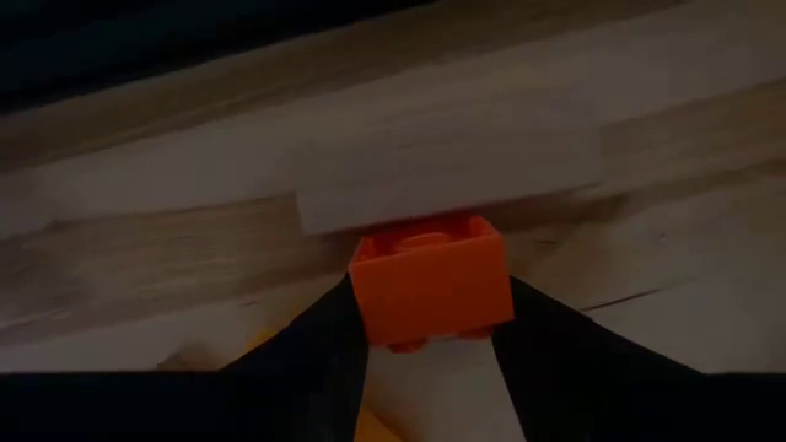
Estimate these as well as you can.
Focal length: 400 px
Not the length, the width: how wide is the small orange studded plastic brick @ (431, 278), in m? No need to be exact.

0.03 m

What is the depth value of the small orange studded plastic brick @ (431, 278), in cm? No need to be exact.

8 cm

